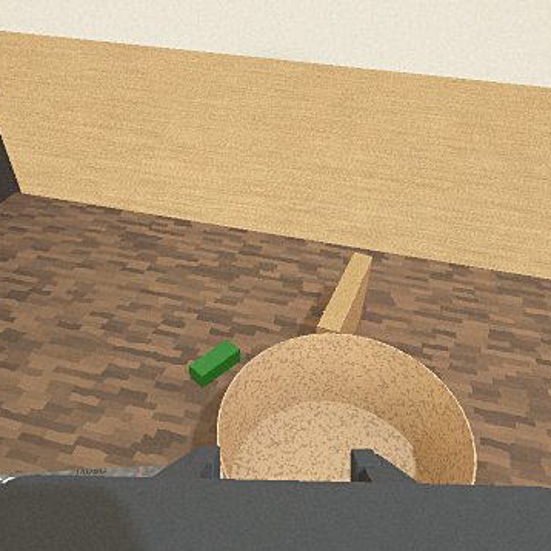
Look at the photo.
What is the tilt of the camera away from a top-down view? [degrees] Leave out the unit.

51

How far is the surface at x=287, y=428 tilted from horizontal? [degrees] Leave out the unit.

0

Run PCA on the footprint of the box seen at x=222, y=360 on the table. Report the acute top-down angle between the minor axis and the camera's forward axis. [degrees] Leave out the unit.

46

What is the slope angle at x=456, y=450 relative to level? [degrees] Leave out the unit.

87

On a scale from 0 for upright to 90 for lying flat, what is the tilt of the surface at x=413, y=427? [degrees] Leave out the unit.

4

